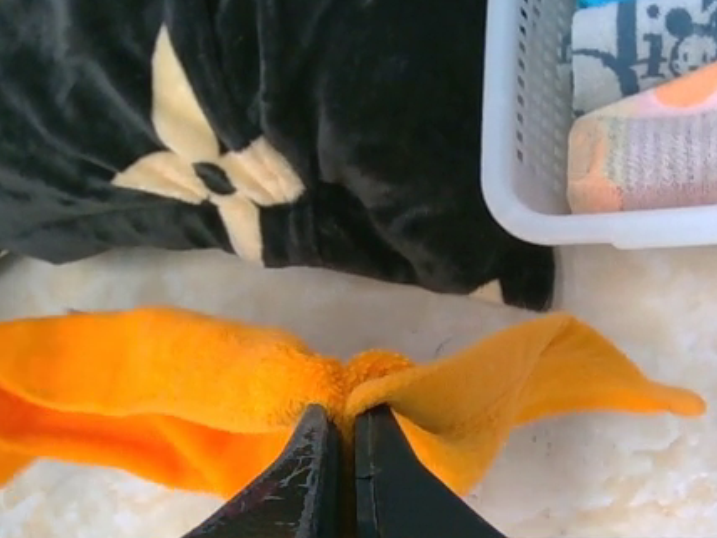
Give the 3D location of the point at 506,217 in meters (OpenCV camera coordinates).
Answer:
(0.070, -0.024, 0.340)

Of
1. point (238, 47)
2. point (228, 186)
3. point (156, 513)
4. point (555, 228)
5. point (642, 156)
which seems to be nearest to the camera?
point (555, 228)

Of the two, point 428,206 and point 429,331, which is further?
point 429,331

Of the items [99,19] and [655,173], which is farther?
[99,19]

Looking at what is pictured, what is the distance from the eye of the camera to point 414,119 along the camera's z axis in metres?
0.387

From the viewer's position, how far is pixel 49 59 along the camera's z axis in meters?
0.417

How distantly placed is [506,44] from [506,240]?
0.342 ft

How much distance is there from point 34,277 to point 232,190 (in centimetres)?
31.0

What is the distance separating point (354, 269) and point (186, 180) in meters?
0.112

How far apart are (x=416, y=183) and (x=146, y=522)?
0.308m

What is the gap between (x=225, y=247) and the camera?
1.539 feet

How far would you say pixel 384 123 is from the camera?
0.387 metres

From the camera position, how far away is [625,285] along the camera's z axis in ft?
1.338

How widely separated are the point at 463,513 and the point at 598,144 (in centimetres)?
31.4

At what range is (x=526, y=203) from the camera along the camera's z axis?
347 millimetres

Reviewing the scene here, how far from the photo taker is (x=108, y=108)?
41.3 centimetres

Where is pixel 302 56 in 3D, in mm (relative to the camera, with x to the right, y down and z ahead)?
(-28, -108, 376)

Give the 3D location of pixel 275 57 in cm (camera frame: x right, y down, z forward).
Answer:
(-4.2, -10.7, 37.6)

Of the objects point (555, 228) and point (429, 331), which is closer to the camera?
point (555, 228)

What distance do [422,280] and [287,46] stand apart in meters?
0.157

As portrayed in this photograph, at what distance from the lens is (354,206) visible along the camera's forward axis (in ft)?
1.399

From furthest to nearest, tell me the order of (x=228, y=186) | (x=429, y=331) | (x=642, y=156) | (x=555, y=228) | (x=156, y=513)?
(x=156, y=513), (x=429, y=331), (x=228, y=186), (x=642, y=156), (x=555, y=228)

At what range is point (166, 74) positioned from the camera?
394 millimetres
